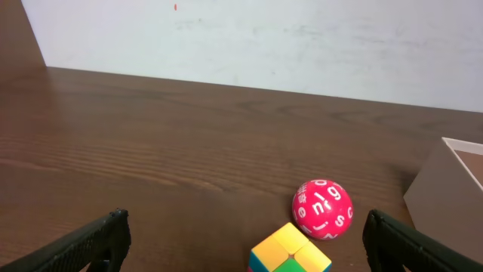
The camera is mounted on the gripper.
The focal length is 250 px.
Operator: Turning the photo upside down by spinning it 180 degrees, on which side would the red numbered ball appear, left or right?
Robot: left
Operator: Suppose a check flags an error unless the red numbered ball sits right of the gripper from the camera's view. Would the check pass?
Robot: yes
